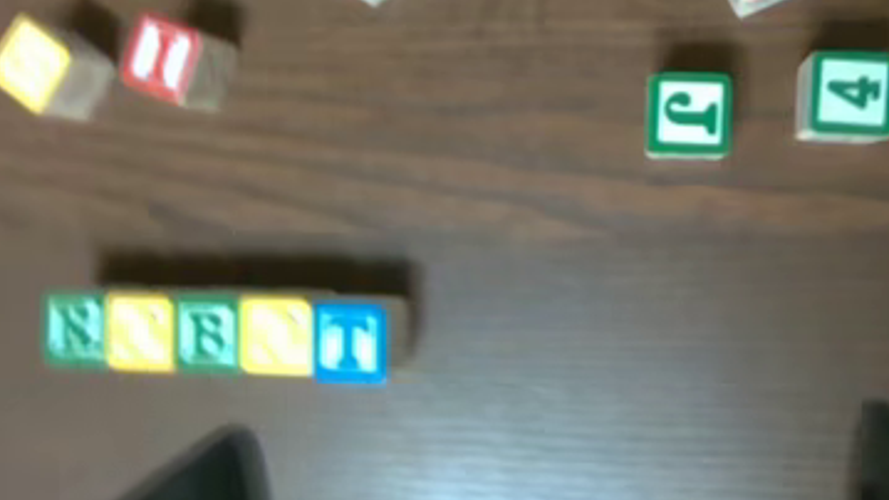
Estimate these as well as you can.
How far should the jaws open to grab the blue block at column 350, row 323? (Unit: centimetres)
3.0 centimetres
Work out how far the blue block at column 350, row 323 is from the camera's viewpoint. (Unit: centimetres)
31.7 centimetres
